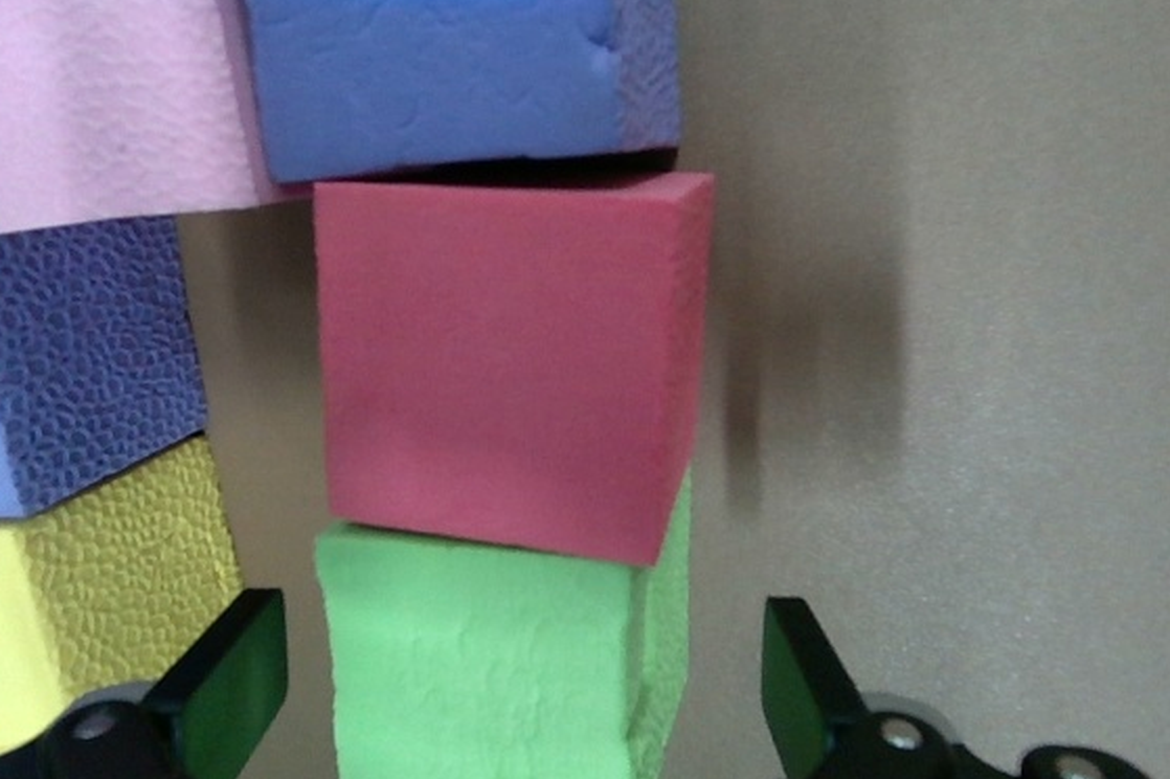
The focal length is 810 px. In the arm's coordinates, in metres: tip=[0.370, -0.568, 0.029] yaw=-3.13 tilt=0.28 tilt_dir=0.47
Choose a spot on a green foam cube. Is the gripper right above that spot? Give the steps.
Green foam cube: pixel (488, 679)
Spot straight below the gripper: (527, 638)
Gap right in the picture ≈ 0.001 m
Gap up in the picture ≈ 0.007 m (measured parallel to the ground, though from here the point appears below the landing spot)
Picture right, in the arm's axes = (cos(yaw), sin(yaw)) = (cos(-3.13), sin(-3.13)) = (-1.000, -0.012)
Picture up, in the arm's axes = (-sin(yaw), cos(yaw)) = (0.012, -1.000)
Move = gap right * picture right + gap up * picture up = 0.001 * (-1.000, -0.012) + 0.007 * (0.012, -1.000) = (-0.001, -0.007) m
New position = tip + move = (0.370, -0.568) + (-0.001, -0.007) = (0.369, -0.575) m
Distance to move = sqrt((-0.001)^2 + (-0.007)^2) = 0.007 m
Lined up (within 0.02 m)? 0.007 < 0.02, so yes
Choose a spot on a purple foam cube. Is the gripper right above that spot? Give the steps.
Purple foam cube: pixel (95, 40)
Spot straight below the gripper: (527, 638)
Gap right in the picture ≈ -0.062 m
Gap up in the picture ≈ 0.116 m
Picture right, in the arm's axes = (cos(yaw), sin(yaw)) = (cos(-3.13), sin(-3.13)) = (-1.000, -0.012)
Picture up, in the arm's axes = (-sin(yaw), cos(yaw)) = (0.012, -1.000)
Move = gap right * picture right + gap up * picture up = -0.062 * (-1.000, -0.012) + 0.116 * (0.012, -1.000) = (0.063, -0.115) m
New position = tip + move = (0.370, -0.568) + (0.063, -0.115) = (0.433, -0.683) m
Distance to move = sqrt(0.063^2 + (-0.115)^2) = 0.131 m
Lined up (within 0.02 m)? 0.131 >= 0.02, so no
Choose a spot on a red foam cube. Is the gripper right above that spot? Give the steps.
Red foam cube: pixel (509, 365)
Spot straight below the gripper: (527, 638)
Gap right in the picture ≈ 0.007 m (measured parallel to the ground, though from here the point appears left of the landing spot)
Gap up in the picture ≈ 0.064 m
Picture right, in the arm's axes = (cos(yaw), sin(yaw)) = (cos(-3.13), sin(-3.13)) = (-1.000, -0.012)
Picture up, in the arm's axes = (-sin(yaw), cos(yaw)) = (0.012, -1.000)
Move = gap right * picture right + gap up * picture up = 0.007 * (-1.000, -0.012) + 0.064 * (0.012, -1.000) = (-0.006, -0.064) m
New position = tip + move = (0.370, -0.568) + (-0.006, -0.064) = (0.364, -0.632) m
Distance to move = sqrt((-0.006)^2 + (-0.064)^2) = 0.064 m
Lined up (within 0.02 m)? 0.064 >= 0.02, so no
